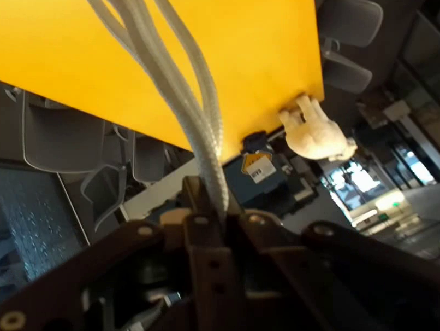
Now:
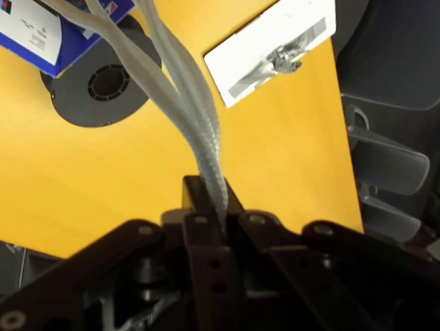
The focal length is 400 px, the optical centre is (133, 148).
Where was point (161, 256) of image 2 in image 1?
on the gripper
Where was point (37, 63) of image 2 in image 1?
out of view
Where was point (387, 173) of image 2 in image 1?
[345, 25]
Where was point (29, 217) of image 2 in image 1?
[25, 60]
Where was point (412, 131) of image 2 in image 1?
out of view
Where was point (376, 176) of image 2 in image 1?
[336, 29]
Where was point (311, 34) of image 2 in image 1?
out of view
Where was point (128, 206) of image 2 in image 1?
[111, 53]
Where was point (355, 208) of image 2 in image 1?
[316, 64]
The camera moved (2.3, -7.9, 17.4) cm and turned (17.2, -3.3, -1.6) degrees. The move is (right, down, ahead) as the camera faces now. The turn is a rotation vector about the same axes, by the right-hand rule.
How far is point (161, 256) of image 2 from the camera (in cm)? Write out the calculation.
In image 1: it moves with the camera, so can't triangulate
Depth ≈ 11.9 cm
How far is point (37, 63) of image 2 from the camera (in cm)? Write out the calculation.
In image 1: out of view, so can't triangulate
Depth ≈ 39.7 cm
